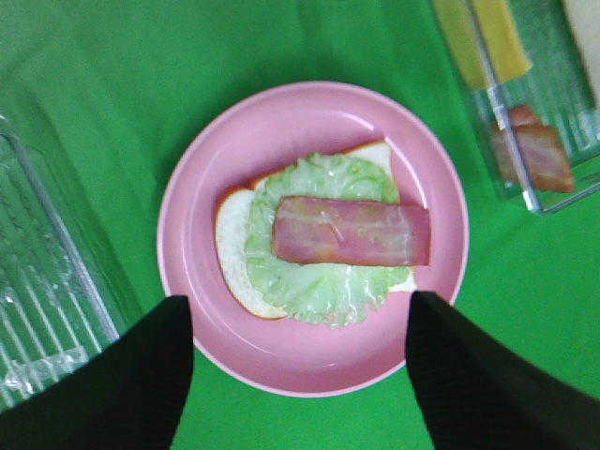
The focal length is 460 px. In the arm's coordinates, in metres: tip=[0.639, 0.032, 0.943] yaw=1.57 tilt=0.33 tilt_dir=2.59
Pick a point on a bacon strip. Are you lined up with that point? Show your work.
Bacon strip: at (315, 230)
Where the gripper would land: (241, 227)
Gap right in the picture ≈ 0.049 m
Gap up in the picture ≈ -0.001 m
Picture right, in the arm's axes = (cos(yaw), sin(yaw)) = (cos(1.57), sin(1.57)) = (0.001, 1.000)
Picture up, in the arm's axes = (-sin(yaw), cos(yaw)) = (-1.000, 0.001)
Move = gap right × picture right + gap up × picture up = 0.049 × (0.001, 1.000) + (-0.001) × (-1.000, 0.001) = (0.001, 0.049) m
Target = tip + move = (0.639, 0.032) + (0.001, 0.049) = (0.640, 0.081) m
Distance to move = √(0.001² + 0.049²) = 0.049 m
Lined up (within 0.02 m)? 0.049 ≥ 0.02, so no
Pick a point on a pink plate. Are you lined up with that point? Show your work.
Pink plate: at (286, 356)
Where the gripper would land: (241, 227)
Gap right in the picture ≈ 0.034 m
Gap up in the picture ≈ -0.096 m
Picture right, in the arm's axes = (cos(yaw), sin(yaw)) = (cos(1.57), sin(1.57)) = (0.001, 1.000)
Picture up, in the arm's axes = (-sin(yaw), cos(yaw)) = (-1.000, 0.001)
Move = gap right × picture right + gap up × picture up = 0.034 × (0.001, 1.000) + (-0.096) × (-1.000, 0.001) = (0.096, 0.034) m
Target = tip + move = (0.639, 0.032) + (0.096, 0.034) = (0.735, 0.066) m
Distance to move = √(0.096² + 0.034²) = 0.102 m
Lined up (within 0.02 m)? 0.102 ≥ 0.02, so no
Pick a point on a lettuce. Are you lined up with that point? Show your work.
Lettuce: at (332, 294)
Where the gripper would land: (241, 227)
Gap right in the picture ≈ 0.063 m
Gap up in the picture ≈ -0.047 m
Picture right, in the arm's axes = (cos(yaw), sin(yaw)) = (cos(1.57), sin(1.57)) = (0.001, 1.000)
Picture up, in the arm's axes = (-sin(yaw), cos(yaw)) = (-1.000, 0.001)
Move = gap right × picture right + gap up × picture up = 0.063 × (0.001, 1.000) + (-0.047) × (-1.000, 0.001) = (0.047, 0.063) m
Target = tip + move = (0.639, 0.032) + (0.047, 0.063) = (0.686, 0.095) m
Distance to move = √(0.047² + 0.063²) = 0.079 m
Lined up (within 0.02 m)? 0.079 ≥ 0.02, so no
